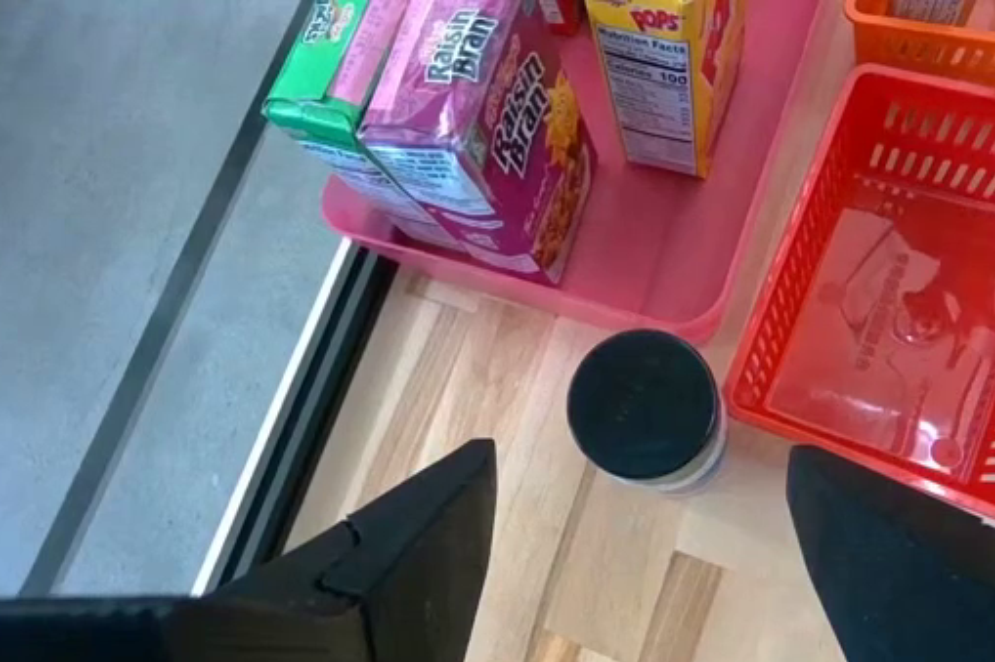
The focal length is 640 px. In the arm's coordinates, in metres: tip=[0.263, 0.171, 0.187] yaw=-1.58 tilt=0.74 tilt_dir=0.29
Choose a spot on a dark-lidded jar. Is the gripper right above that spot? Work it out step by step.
Dark-lidded jar: at (644, 407)
Where the gripper would land: (720, 539)
Offset right in the picture ≈ -0.012 m
Offset up in the picture ≈ 0.029 m
Picture right, in the arm's axes = (cos(yaw), sin(yaw)) = (cos(-1.58), sin(-1.58)) = (-0.009, -1.000)
Picture up, in the arm's axes = (-sin(yaw), cos(yaw)) = (1.000, -0.009)
Move = offset right × picture right + offset up × picture up = -0.012 × (-0.009, -1.000) + 0.029 × (1.000, -0.009) = (0.029, 0.012) m
Target = tip + move = (0.263, 0.171) + (0.029, 0.012) = (0.292, 0.183) m
Length of the move = √(0.029² + 0.012²) = 0.031 m
Lined up (within 0.02 m)? 0.031 ≥ 0.02, so no
